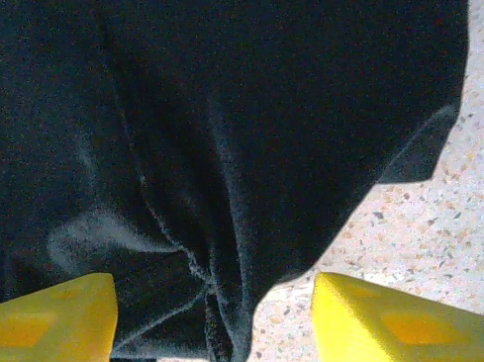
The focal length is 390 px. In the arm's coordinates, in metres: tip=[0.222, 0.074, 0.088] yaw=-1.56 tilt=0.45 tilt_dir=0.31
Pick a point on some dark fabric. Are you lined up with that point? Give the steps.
Dark fabric: at (161, 100)
Spot straight below the gripper: (234, 234)
Gap right in the image ≈ -0.031 m
Gap up in the image ≈ 0.053 m
Image right, in the arm's axes = (cos(yaw), sin(yaw)) = (cos(-1.56), sin(-1.56)) = (0.011, -1.000)
Image up, in the arm's axes = (-sin(yaw), cos(yaw)) = (1.000, 0.011)
Move = gap right × image right + gap up × image up = -0.031 × (0.011, -1.000) + 0.053 × (1.000, 0.011) = (0.053, 0.032) m
Goal = tip + move = (0.222, 0.074) + (0.053, 0.032) = (0.275, 0.106) m
Distance to move = √(0.053² + 0.032²) = 0.062 m
Lined up (within 0.02 m)? 0.062 ≥ 0.02, so no
